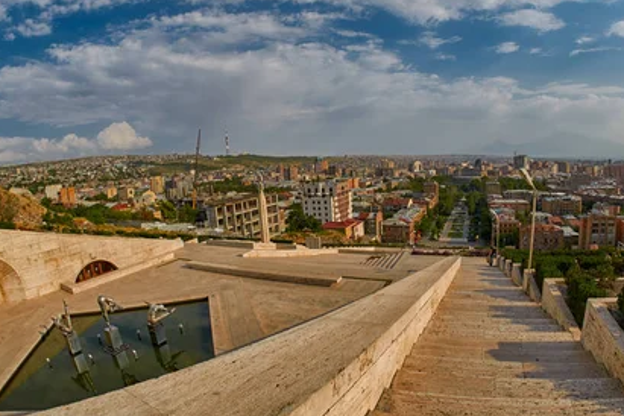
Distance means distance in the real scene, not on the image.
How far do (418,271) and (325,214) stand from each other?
5536cm

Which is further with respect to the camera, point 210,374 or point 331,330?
point 331,330

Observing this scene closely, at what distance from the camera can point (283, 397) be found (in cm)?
321

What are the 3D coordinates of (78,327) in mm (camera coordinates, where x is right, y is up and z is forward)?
(-5561, -2871, 9874)

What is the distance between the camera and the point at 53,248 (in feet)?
42.5

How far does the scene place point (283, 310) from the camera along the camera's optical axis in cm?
929

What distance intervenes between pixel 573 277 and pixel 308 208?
196 feet

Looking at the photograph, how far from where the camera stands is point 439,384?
5.01 metres

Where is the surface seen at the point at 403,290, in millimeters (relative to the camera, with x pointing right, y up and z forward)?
(1869, -1700, 8000)

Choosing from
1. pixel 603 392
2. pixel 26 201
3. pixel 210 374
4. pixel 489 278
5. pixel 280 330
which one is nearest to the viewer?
pixel 210 374

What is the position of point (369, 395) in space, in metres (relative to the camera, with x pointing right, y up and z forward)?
(0.61, -1.97, 4.13)

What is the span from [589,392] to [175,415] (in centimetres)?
481

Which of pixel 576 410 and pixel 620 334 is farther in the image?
pixel 620 334

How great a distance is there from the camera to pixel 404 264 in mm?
16249

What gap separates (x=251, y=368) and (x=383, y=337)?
152 cm

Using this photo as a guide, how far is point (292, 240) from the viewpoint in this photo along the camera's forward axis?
28.6 m

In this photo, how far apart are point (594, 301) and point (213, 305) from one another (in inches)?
319

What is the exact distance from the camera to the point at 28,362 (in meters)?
8.26

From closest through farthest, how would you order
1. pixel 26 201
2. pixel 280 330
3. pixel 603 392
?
pixel 603 392, pixel 280 330, pixel 26 201

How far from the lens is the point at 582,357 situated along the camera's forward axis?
610cm

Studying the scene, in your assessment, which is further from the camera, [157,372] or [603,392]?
[157,372]

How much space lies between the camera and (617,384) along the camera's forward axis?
4.90 metres

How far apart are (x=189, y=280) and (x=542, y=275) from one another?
1083cm
